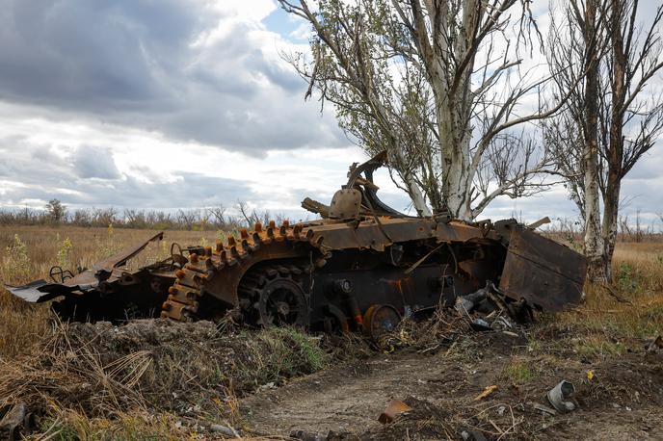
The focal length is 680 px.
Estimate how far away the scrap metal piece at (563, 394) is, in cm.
470.7
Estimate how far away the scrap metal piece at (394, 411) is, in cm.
420.3
